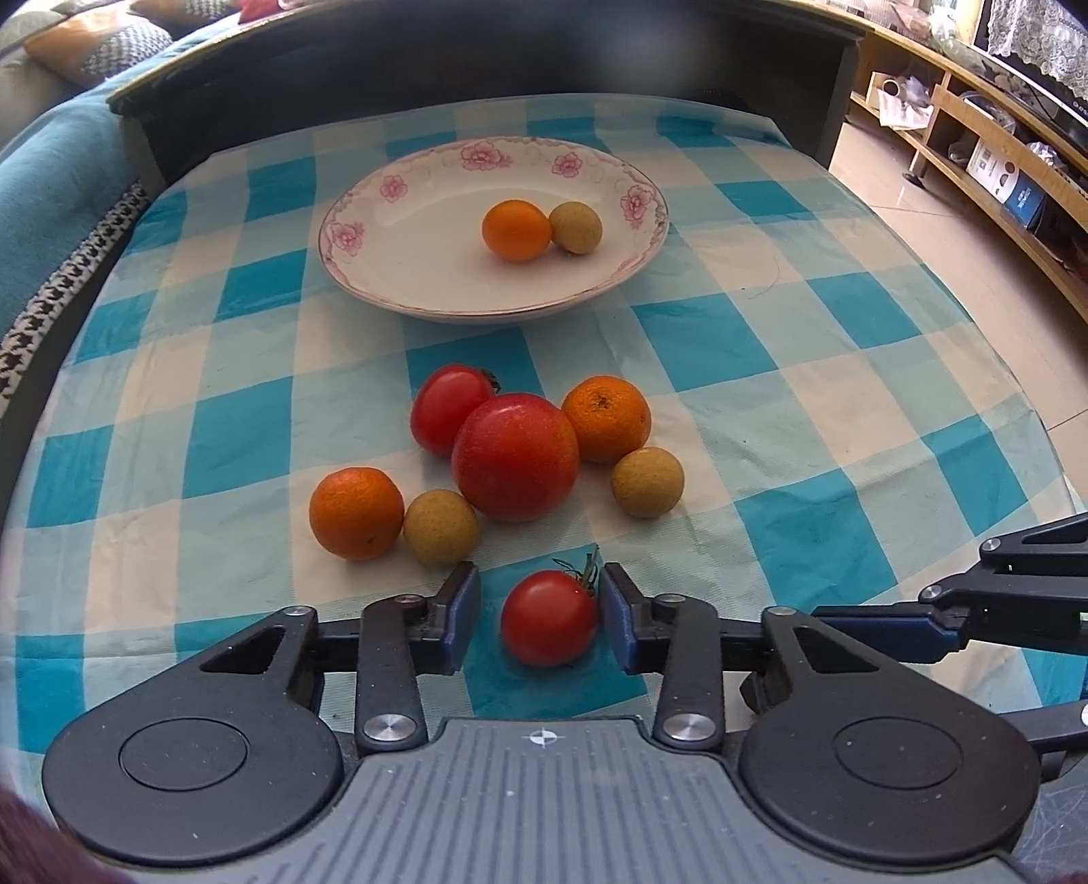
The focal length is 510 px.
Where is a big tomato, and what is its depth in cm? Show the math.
Pixel: (515, 456)
Endpoints: (451, 457), (580, 457)
Size in the image = 580 − 451 = 129 px
Actual size ≈ 4.2 cm
Depth = focal length × actual size ÷ size in the image = 510 × 4.2 ÷ 129 = 16.6 cm
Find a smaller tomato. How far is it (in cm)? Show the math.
Pixel: (449, 406)
Endpoints: (418, 444), (475, 367)
Size in the image = √((475 − 418)² + (444 − 367)²) = 96 px
Actual size ≈ 3.5 cm
Depth = focal length × actual size ÷ size in the image = 510 × 3.5 ÷ 96 = 18.6 cm
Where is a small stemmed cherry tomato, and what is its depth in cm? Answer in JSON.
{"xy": [549, 617], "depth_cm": 14.2}
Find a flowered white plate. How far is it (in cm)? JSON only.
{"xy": [381, 273], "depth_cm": 24.0}
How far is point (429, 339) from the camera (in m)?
0.231
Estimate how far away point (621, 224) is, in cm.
25.7
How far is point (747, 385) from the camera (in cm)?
21.4
